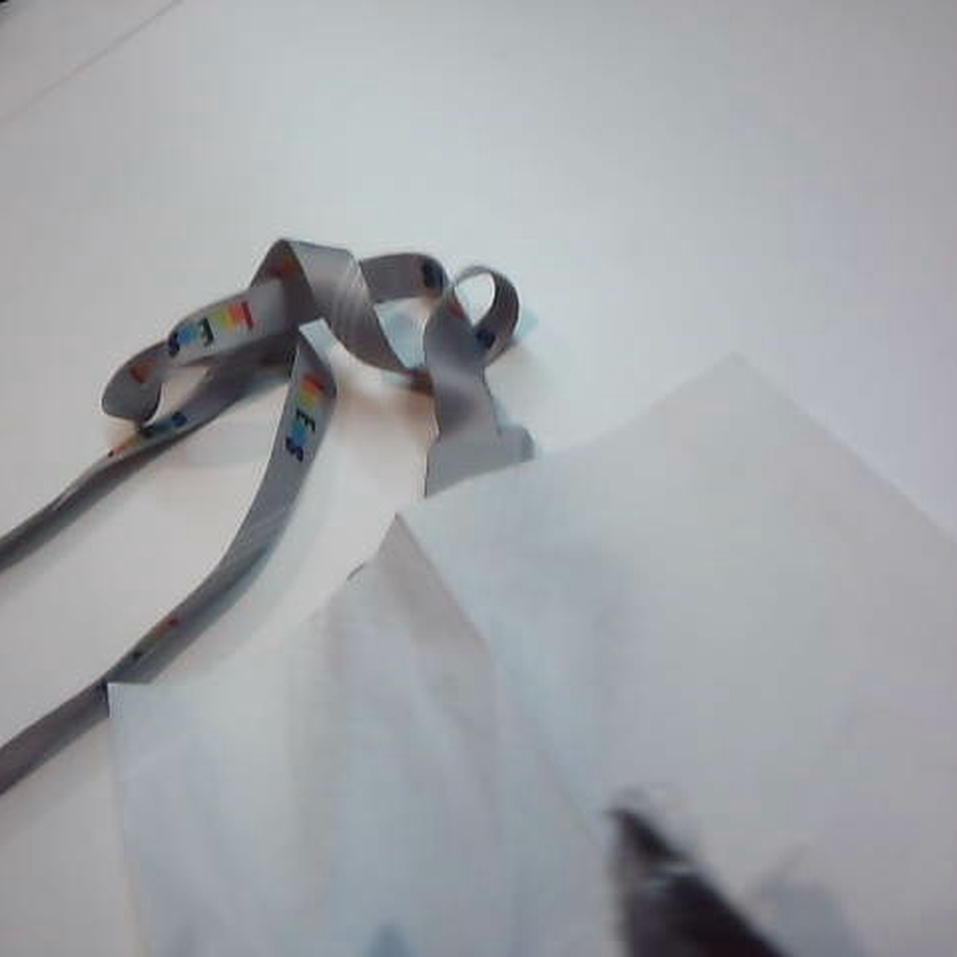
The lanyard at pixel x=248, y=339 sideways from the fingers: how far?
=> left 1.1 inches
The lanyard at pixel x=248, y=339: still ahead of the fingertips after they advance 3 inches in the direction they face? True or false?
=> true
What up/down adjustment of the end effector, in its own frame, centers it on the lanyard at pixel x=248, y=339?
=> down 0.9 inches
